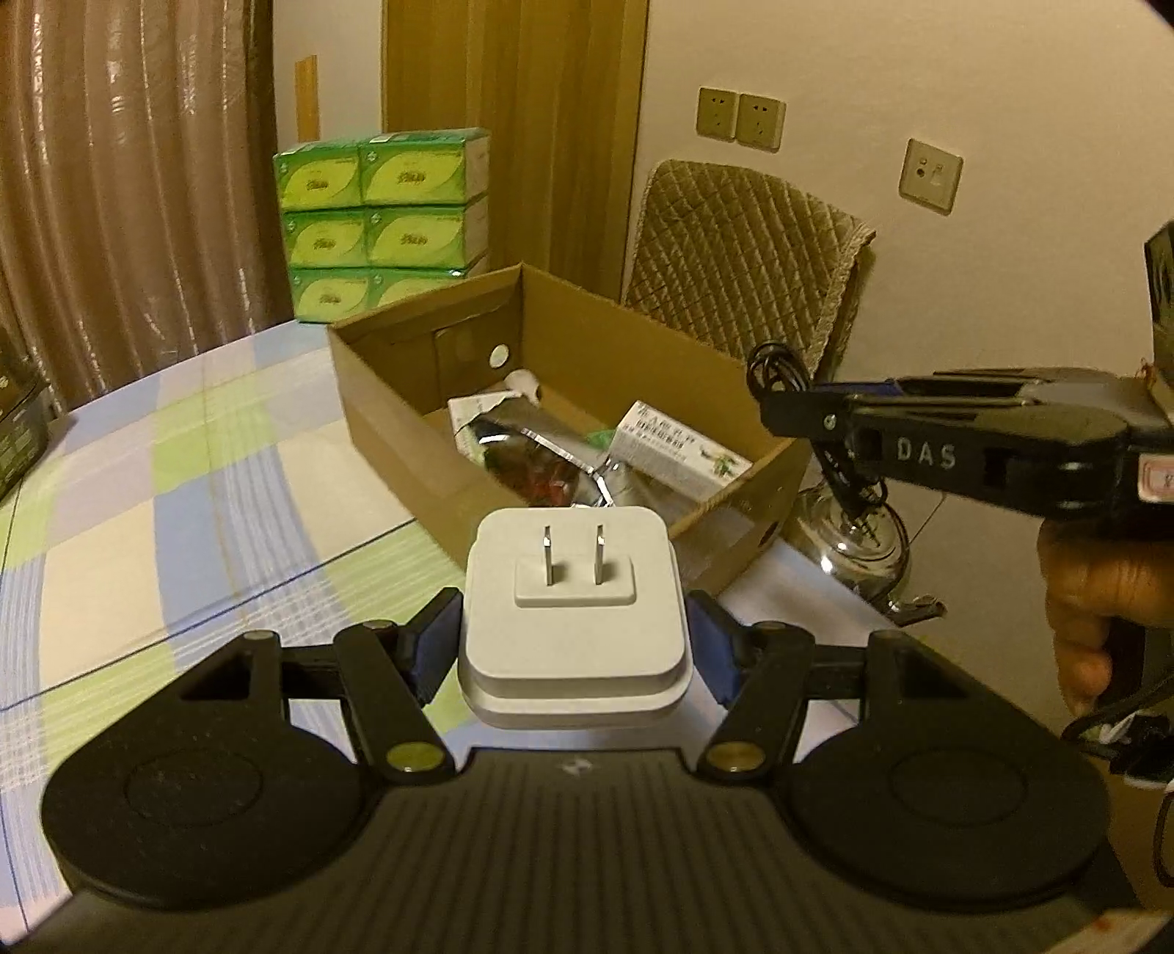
Operator: Would rotating the camera to the right push the cardboard box @ (397, 434) further from the centre of view?
Options: yes | no
Robot: yes
Operator: To crop the silver foil pouch out of the photo while keeping the white charger plug, which edge should you trim from: bottom or top?
Options: bottom | top
Robot: top
Operator: Suppose a depth sensor read the silver foil pouch as exactly as far away as the white charger plug, and the reading for the white charger plug was accurate. Was the reading for the silver foil pouch too low or too high?
Options: too low | too high
Robot: too low
